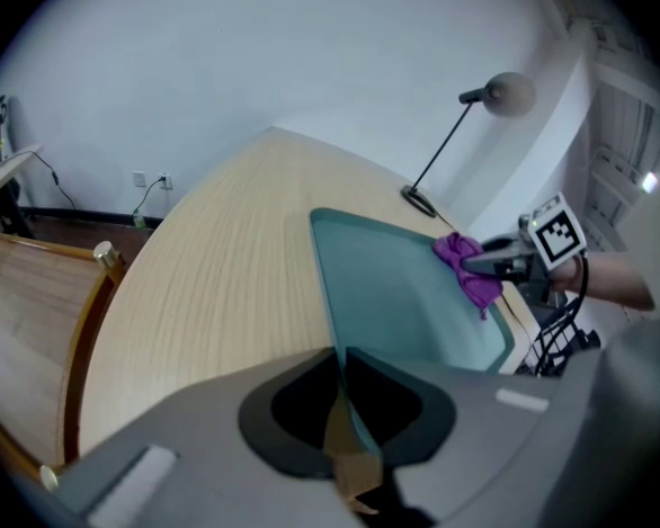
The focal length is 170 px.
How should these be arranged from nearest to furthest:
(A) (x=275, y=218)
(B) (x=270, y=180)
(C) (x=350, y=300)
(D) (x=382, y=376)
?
(D) (x=382, y=376) → (C) (x=350, y=300) → (A) (x=275, y=218) → (B) (x=270, y=180)

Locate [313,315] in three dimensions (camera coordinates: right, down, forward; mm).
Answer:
(-12, 39, 124)

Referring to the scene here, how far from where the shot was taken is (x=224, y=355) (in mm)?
81

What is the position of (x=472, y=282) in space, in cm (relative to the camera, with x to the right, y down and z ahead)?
(22.6, 2.7, 22.2)

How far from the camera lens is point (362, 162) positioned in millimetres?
664

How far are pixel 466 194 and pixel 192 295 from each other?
1504mm

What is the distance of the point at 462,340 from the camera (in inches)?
6.45

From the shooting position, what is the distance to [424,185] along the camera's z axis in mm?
973

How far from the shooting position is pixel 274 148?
390mm

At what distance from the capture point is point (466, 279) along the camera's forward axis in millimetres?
229

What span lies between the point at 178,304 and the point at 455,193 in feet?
4.93

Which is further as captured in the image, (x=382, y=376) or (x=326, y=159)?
(x=326, y=159)

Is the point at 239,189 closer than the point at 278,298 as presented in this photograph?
No

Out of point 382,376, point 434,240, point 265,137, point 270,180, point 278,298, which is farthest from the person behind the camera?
point 265,137

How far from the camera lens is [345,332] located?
0.13 meters

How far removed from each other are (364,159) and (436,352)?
875 mm

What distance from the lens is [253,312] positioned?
106mm

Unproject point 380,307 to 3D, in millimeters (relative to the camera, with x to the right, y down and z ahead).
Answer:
(48, 42, 157)

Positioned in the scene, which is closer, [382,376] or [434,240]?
[382,376]

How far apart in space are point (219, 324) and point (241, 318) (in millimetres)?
15

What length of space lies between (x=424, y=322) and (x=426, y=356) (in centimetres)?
3.6

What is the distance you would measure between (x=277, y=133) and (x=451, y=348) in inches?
31.91

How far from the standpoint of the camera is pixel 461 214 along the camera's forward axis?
3.399ft
